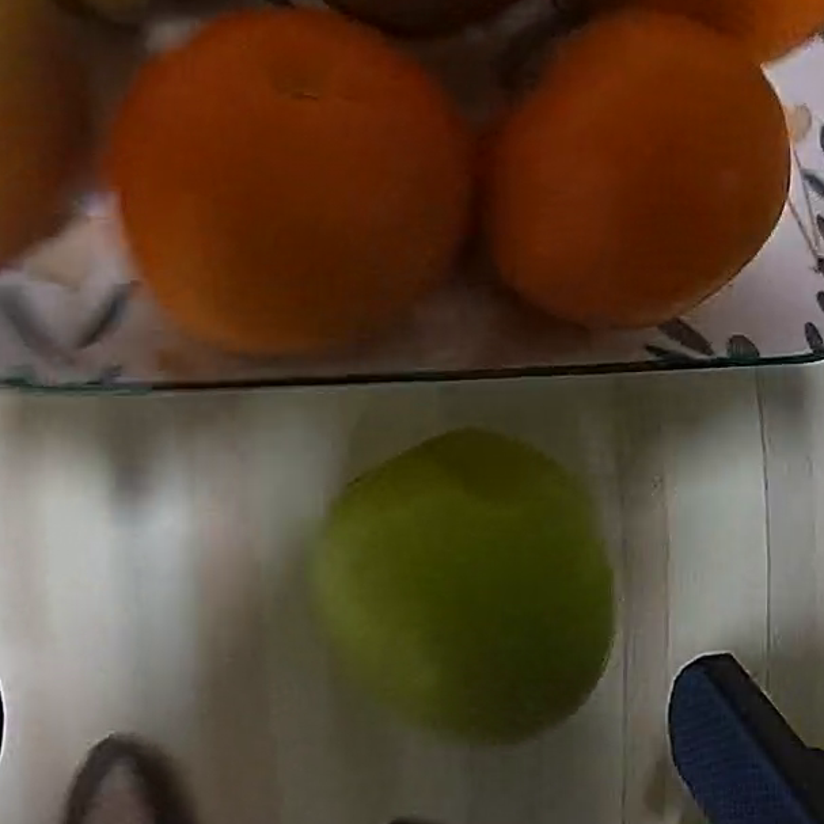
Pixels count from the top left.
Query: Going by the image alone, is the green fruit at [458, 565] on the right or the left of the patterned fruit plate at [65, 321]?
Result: right
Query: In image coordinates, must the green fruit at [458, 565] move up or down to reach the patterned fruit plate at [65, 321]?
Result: up
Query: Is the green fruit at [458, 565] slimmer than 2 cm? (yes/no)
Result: no
